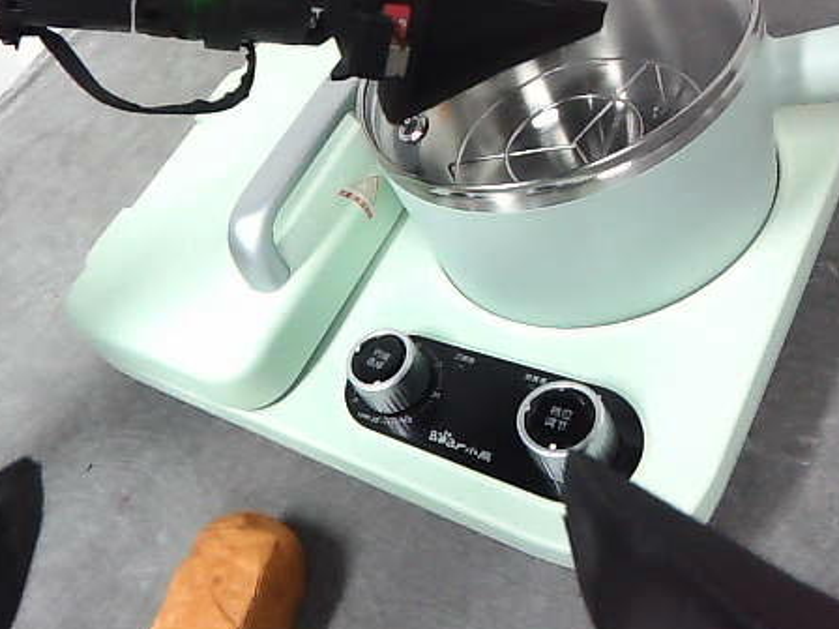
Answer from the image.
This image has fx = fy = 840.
> Should the gripper head right in the camera's view if it wants to get sideways closer to the steamer @ (x=605, y=234)?
Options: yes | no
yes
> A stop to keep the steamer @ (x=605, y=234) from being shoved away by the gripper should go on which side of the steamer @ (x=605, y=234), left or right, in the camera's view?
Options: left | right
right
> Which side of the image is free of the potato @ (x=225, y=616), right or left?
Options: left | right
right
> Suppose a toss meant for the potato @ (x=225, y=616) hit the lid @ (x=626, y=40) instead. Did it go wide to the left or right of the target, as seen by the camera?
Options: right | left
right
> Would the steamer @ (x=605, y=234) have a bigger row number than the lid @ (x=626, y=40) in an image array where row 0 is the top?
Options: yes | no
yes
> To slide the lid @ (x=626, y=40) toward the centre of the photo, which side of it should I push, right or left?
Options: left | right
right
